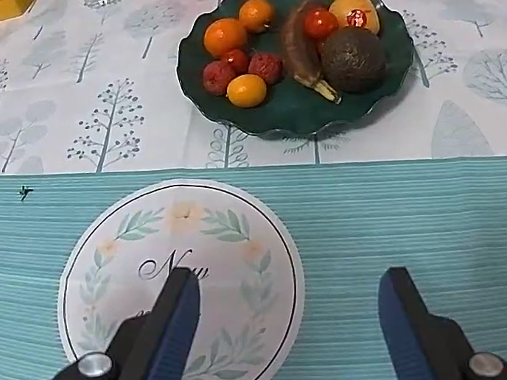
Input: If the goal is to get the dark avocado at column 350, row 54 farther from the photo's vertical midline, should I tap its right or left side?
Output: left
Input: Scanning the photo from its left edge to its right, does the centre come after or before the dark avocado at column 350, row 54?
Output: before
